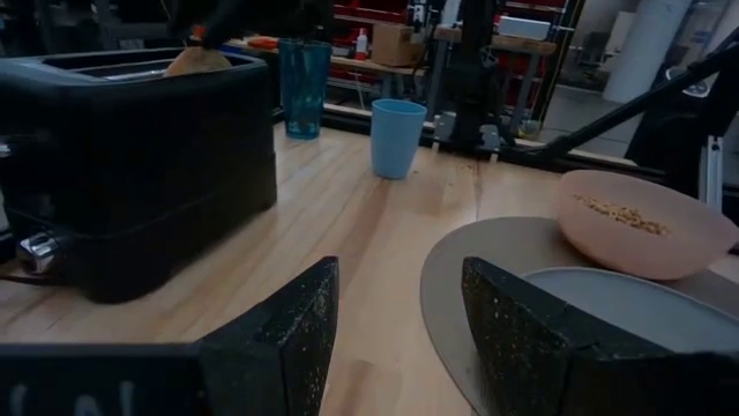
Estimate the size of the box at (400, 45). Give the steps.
Real size: about 33.1 cm
Opposite edges: (371, 44), (422, 47)
Apparent size = sqrt((422 - 371)^2 + (47 - 44)^2) = 51 px
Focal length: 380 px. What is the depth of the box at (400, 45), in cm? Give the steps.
Distance = focal length * real size / apparent size = 380 * 33.1 / 51 = 246.6 cm
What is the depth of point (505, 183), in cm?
59.5
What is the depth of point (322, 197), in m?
0.48
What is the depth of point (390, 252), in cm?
38.8
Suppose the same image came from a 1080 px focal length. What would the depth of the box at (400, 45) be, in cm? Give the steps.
Distance = focal length * real size / apparent size = 1080 * 33.1 / 51 = 700.9 cm
